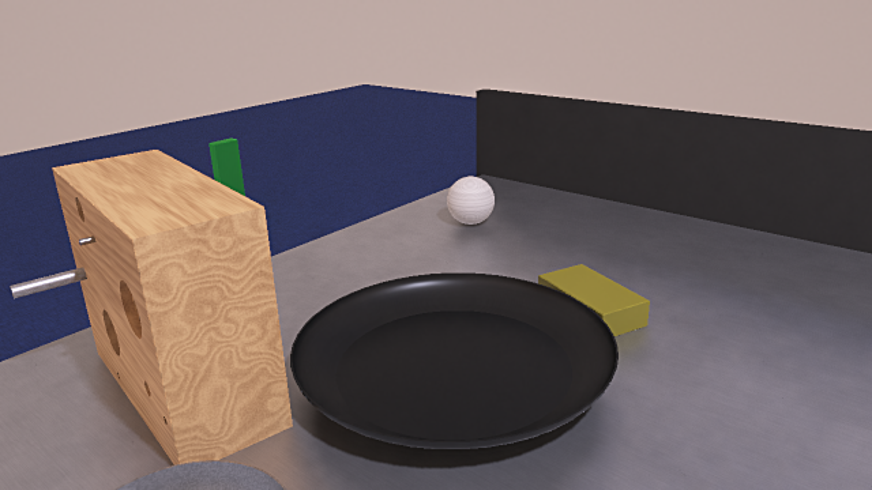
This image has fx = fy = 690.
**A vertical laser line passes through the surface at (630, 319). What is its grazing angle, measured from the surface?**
approx. 0°

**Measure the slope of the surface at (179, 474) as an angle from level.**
approx. 84°

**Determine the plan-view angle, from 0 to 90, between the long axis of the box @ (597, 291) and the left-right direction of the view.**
approx. 62°

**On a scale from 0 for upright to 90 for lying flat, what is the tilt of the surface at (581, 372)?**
approx. 66°

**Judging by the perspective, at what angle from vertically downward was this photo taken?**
approx. 68°

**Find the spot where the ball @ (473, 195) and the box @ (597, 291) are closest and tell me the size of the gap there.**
approx. 179 millimeters

